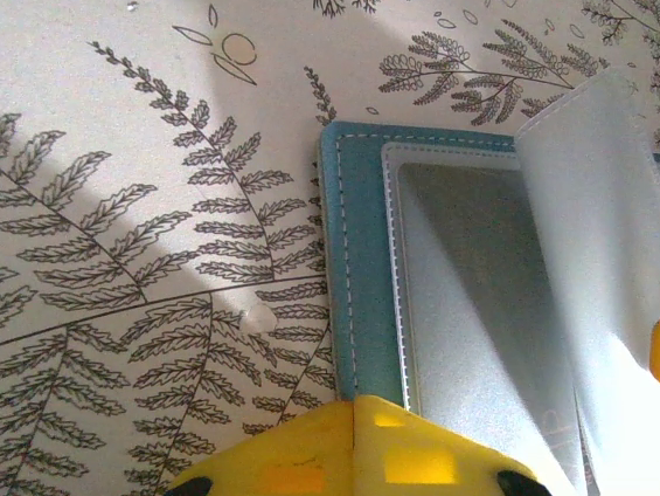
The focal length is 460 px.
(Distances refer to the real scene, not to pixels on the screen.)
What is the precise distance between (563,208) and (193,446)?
0.306 feet

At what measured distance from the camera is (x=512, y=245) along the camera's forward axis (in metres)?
0.113

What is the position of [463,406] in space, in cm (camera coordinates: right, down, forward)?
(3.0, 3.6, 10.2)

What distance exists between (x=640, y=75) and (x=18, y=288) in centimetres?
20.1

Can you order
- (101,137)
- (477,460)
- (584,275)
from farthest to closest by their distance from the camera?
(584,275) > (101,137) > (477,460)

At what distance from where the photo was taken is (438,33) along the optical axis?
0.125 meters

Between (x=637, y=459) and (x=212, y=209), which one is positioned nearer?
(x=212, y=209)

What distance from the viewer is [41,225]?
7.9cm

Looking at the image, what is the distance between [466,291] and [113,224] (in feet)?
0.252

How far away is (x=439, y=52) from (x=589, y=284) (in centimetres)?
7.2

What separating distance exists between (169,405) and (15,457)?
24 millimetres

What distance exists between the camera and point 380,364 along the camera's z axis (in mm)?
96

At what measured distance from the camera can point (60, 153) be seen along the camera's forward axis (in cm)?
8.2

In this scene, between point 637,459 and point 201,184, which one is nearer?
point 201,184

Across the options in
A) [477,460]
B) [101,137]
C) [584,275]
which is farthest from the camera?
[584,275]

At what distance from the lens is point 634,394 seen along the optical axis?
0.364ft

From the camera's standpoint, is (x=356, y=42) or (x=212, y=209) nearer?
(x=212, y=209)

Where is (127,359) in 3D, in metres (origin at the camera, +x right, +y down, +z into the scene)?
(-0.036, 0.020, 0.081)

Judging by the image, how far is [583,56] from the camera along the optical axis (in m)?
0.151

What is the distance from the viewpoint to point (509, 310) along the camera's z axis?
0.111 m

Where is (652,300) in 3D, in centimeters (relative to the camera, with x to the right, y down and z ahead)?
(7.7, 1.2, 10.5)

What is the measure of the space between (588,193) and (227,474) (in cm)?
9.2

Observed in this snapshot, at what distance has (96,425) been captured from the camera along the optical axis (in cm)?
7.8
